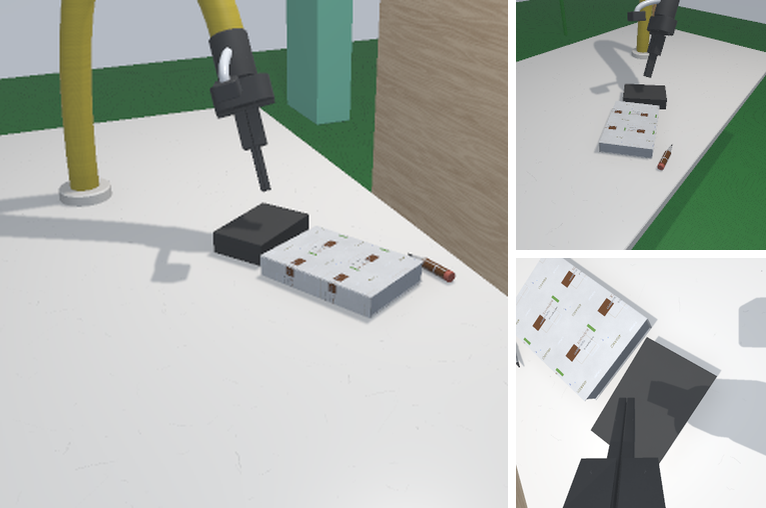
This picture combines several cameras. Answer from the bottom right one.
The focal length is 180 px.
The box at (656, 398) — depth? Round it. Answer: Around 8 inches
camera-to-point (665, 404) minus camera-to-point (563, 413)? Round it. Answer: Around -3 inches
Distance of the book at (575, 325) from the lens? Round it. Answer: Around 9 inches
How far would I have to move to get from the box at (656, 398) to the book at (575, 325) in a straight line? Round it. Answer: Around 5 inches
